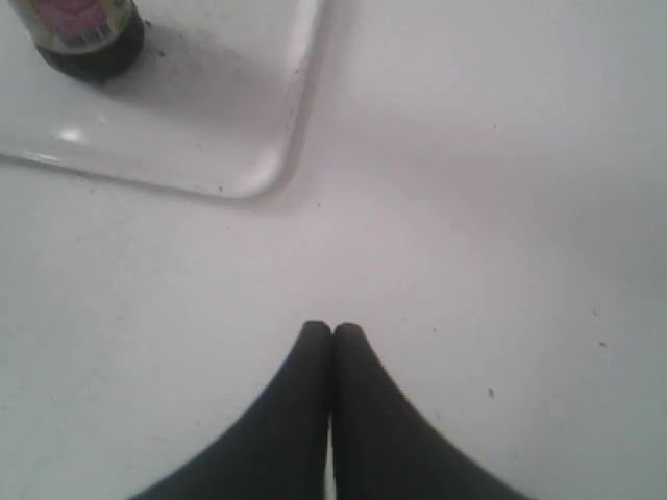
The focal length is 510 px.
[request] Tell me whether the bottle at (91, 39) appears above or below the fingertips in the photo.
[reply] Above
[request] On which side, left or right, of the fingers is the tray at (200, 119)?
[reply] Left
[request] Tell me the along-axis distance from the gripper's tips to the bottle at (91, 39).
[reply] 21.6 centimeters
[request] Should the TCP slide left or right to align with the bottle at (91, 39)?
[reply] Left
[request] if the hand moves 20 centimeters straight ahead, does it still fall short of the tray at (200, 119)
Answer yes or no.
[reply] Yes
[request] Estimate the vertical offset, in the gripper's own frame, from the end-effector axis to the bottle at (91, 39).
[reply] Up by 7.0 centimeters
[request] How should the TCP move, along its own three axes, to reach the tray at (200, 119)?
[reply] Left by 8.3 centimeters; up by 2.1 centimeters; forward by 24.1 centimeters
